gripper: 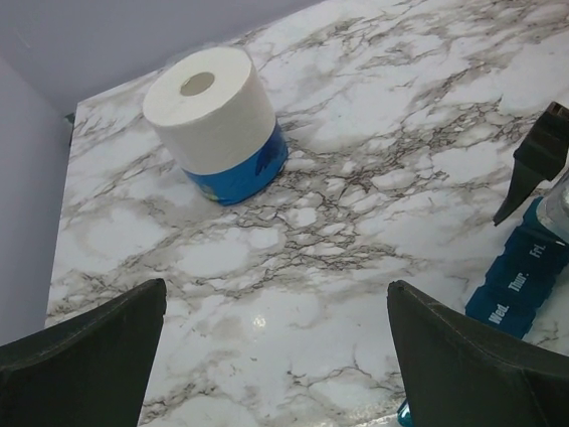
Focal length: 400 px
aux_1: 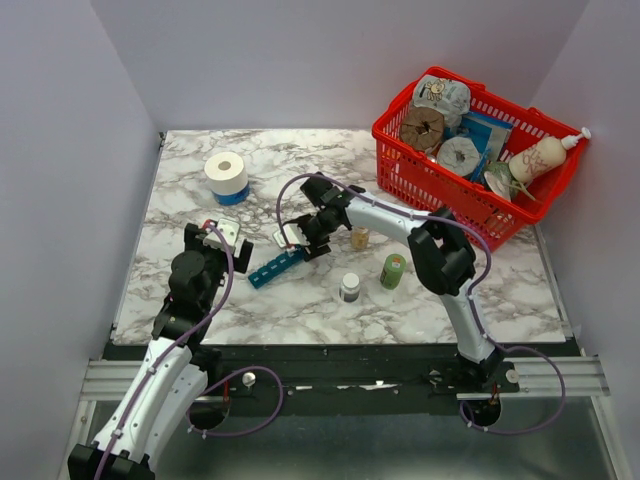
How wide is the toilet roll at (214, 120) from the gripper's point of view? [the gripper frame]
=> about 10.3cm
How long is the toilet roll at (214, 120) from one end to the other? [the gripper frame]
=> about 14.6cm
